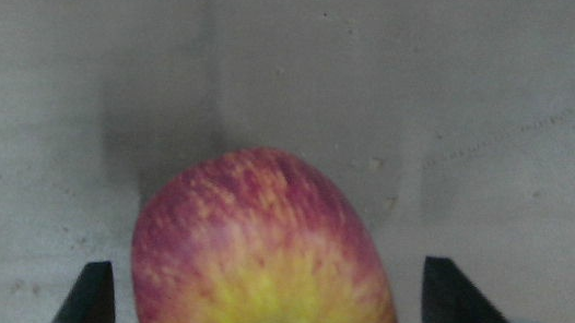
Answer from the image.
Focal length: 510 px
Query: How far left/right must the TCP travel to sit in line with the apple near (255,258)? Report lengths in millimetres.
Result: Roughly 6 millimeters left.
